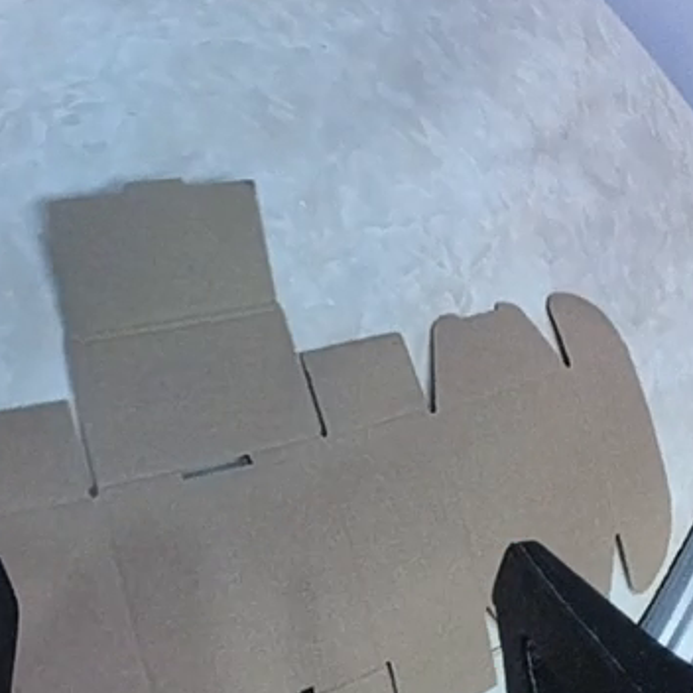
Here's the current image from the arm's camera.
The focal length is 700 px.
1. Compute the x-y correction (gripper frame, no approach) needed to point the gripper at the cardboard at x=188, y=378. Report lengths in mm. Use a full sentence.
To line the gripper up with the cardboard at x=188, y=378 in its own frame, it should move 24 mm left and 94 mm down.
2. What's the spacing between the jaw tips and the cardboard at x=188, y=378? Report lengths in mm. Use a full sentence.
The distance separating the cardboard at x=188, y=378 from the fingertips is 201 mm.
